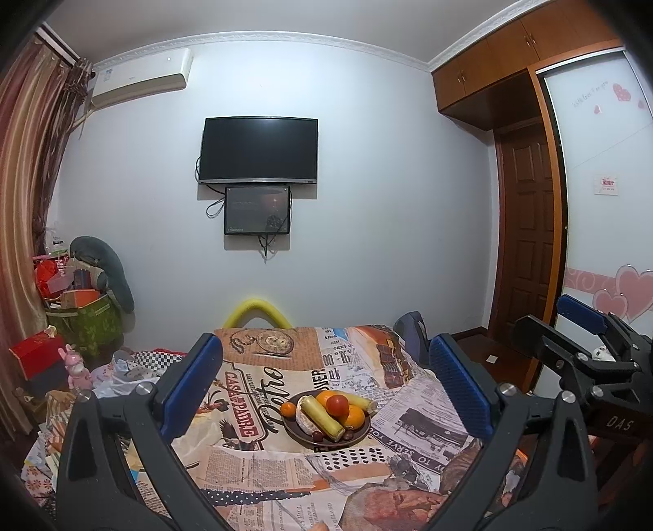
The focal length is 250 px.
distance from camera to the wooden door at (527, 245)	1.60 m
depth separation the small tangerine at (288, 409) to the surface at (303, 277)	1.14 m
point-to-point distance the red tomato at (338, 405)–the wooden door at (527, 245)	2.07 m
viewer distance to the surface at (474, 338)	2.05 m
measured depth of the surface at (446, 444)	0.38 m
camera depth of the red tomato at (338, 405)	0.43 m
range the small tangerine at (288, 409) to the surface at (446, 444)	0.35 m
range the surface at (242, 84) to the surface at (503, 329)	2.92 m
